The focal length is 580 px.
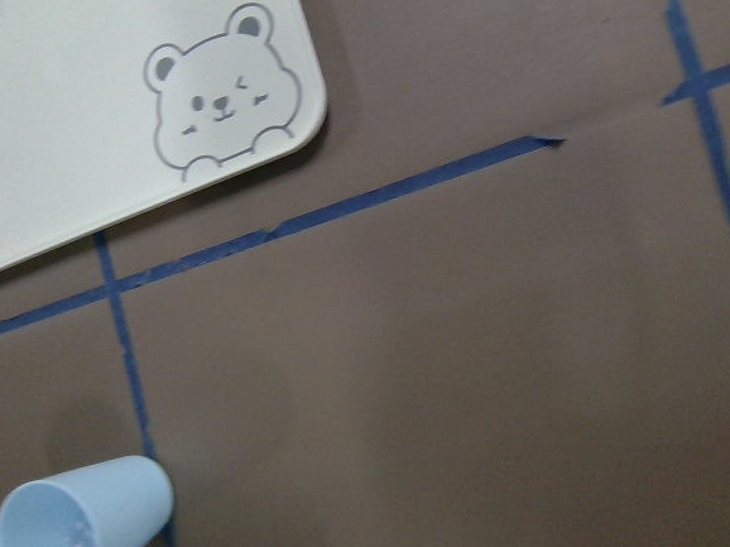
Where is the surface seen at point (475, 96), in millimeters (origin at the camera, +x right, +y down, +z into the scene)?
(66, -106, 348)

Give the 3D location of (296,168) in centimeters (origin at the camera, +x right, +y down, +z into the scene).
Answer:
(-4.5, -6.9, 38.1)

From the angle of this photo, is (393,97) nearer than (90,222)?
Yes

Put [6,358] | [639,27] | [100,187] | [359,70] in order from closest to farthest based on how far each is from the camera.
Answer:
[639,27]
[359,70]
[100,187]
[6,358]

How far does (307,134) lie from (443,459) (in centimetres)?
21.9

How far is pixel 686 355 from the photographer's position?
0.319 m

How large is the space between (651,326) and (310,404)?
0.210m

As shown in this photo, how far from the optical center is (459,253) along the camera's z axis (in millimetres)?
352

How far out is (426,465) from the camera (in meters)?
0.360

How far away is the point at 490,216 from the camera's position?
1.138 feet

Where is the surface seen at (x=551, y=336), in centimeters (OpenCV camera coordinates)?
(10.8, 3.7, 33.9)

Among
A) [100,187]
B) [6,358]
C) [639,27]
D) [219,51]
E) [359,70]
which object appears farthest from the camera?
[6,358]

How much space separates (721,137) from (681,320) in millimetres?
102

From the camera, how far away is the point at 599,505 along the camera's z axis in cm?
33.3

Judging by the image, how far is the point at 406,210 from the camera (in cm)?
36.1

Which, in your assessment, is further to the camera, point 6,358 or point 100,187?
point 6,358

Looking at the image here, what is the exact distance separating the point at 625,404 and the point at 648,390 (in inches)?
0.57

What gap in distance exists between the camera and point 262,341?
15.34 inches

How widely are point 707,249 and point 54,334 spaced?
43.8cm

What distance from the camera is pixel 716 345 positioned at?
31.5cm

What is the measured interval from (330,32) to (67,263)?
253 mm

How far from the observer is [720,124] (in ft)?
1.024
